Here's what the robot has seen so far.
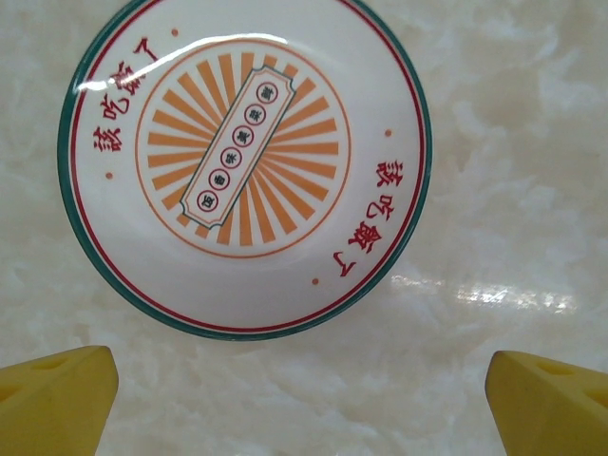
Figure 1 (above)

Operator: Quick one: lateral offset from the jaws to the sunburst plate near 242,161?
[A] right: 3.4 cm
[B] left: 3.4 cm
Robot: B
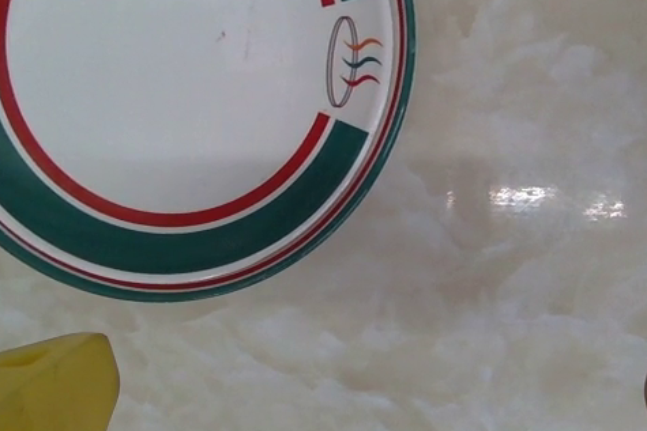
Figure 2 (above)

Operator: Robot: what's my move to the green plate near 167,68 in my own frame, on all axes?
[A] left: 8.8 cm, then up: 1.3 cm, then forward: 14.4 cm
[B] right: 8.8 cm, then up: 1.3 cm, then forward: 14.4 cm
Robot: A
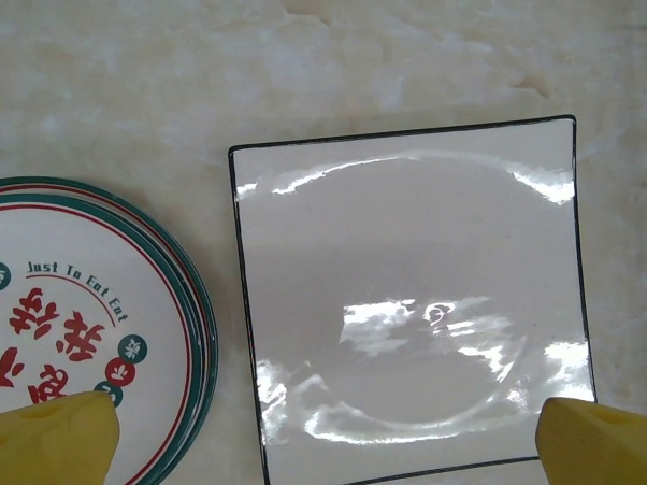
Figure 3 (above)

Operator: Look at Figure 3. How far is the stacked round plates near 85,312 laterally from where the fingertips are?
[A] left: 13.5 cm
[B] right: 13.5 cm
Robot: A
